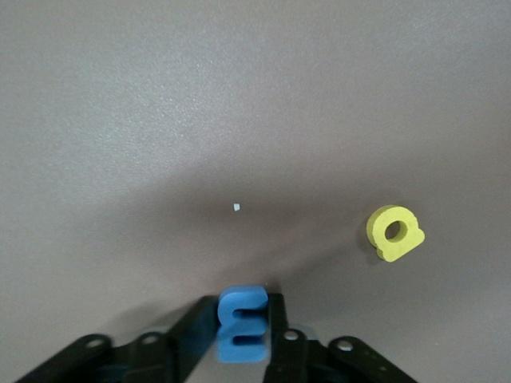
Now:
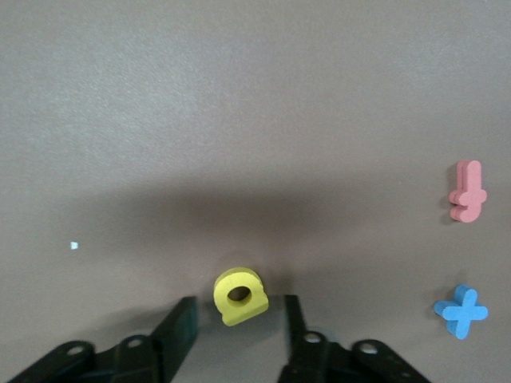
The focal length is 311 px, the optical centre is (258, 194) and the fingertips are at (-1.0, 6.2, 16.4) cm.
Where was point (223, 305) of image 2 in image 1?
[382, 242]
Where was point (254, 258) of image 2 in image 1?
[400, 196]
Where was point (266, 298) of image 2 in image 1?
[420, 229]
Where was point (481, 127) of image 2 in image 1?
out of view
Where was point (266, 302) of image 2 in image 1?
[421, 234]
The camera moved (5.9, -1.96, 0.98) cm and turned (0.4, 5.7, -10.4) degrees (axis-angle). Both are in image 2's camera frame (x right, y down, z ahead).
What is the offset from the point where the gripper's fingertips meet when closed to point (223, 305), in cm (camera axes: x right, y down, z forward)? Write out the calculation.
Same point in image 1: (382, 242)
Lens distortion: small
Corrected for the turn = (382, 242) rotated by (-0.4, -5.7, 10.4) degrees = (337, 261)
Disparity in x = 337 − 223 = 114 px
Pixels from centre = 337 − 258 = 79 px
Depth = (focal length × move right − pixels from centre × move ahead) ÷ disparity = (311 × 5.9 − 79 × 0.98) ÷ 114 = (1834.9 − 77.42) ÷ 114 = 1757.48 ÷ 114 = 15.4 cm
Right of the camera = (x − centre x) × depth ÷ focal length = (223 − 258) × 15.4 ÷ 311 = -1.7 cm
Down from the camera = (y − centre y) × depth ÷ focal length = (305 − 194) × 15.4 ÷ 311 = 5.5 cm
Offset = (right, down, depth) − fingertips = (-1.7, 5.5, 15.4) − (-1.0, 6.2, 16.4) = (-0.7, -0.7, -1.0) cm
Between the fingers? yes
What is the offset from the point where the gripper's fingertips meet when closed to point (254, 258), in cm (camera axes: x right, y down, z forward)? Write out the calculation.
Same point in image 1: (400, 196)
Lens distortion: small
Corrected for the turn = (400, 196) rotated by (-0.4, -5.7, 10.4) degrees = (362, 220)
Disparity in x = 362 − 254 = 108 px
Pixels from centre = 362 − 258 = 104 px
Depth = (focal length × move right − pixels from centre × move ahead) ÷ disparity = (311 × 5.9 − 104 × 0.98) ÷ 108 = (1834.9 − 101.92) ÷ 108 = 1732.98 ÷ 108 = 16.0 cm
Right of the camera = (x − centre x) × depth ÷ focal length = (254 − 258) × 16.0 ÷ 311 = -0.2 cm
Down from the camera = (y − centre y) × depth ÷ focal length = (258 − 194) × 16.0 ÷ 311 = 3.3 cm
Offset = (right, down, depth) − fingertips = (-0.2, 3.3, 16.0) − (-1.0, 6.2, 16.4) = (0.8, -2.9, -0.4) cm
Between the fingers? no
